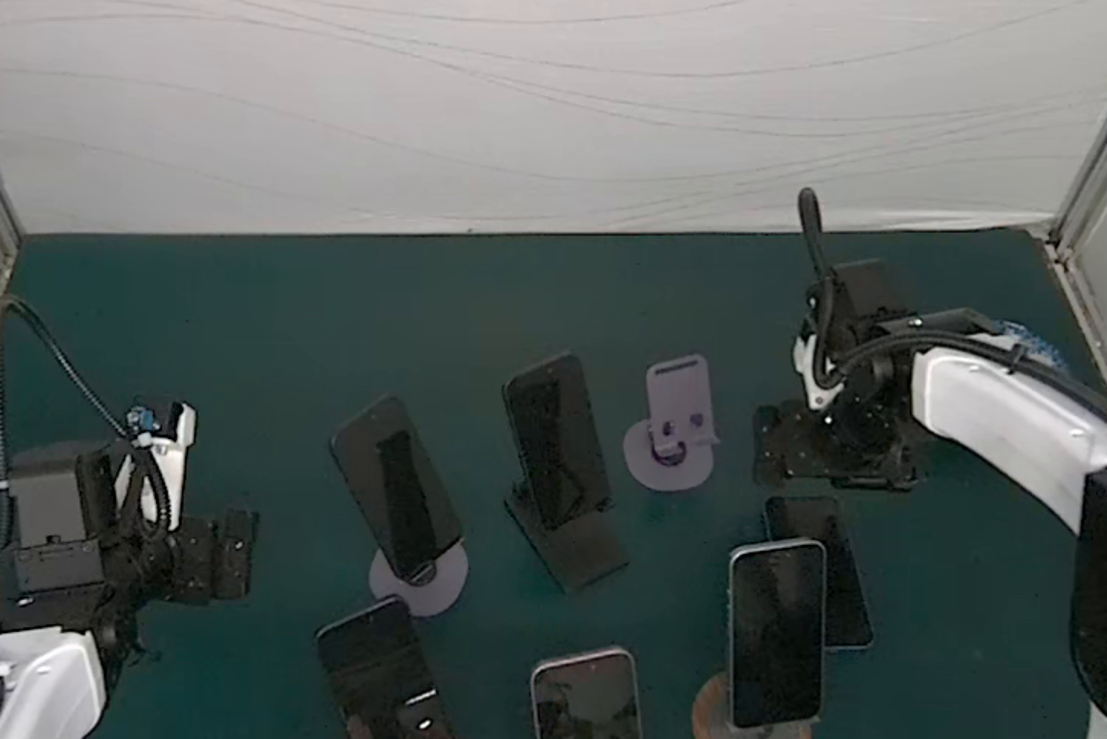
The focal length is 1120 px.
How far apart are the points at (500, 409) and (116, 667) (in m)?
0.362
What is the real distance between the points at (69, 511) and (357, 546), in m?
0.268
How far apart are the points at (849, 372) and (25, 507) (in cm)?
53.0
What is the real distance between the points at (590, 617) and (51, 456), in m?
0.484
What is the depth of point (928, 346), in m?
0.699
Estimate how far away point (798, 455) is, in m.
0.893
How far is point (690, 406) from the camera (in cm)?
100.0
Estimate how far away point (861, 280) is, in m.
0.821
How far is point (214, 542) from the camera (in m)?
0.796
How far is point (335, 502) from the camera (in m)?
0.881
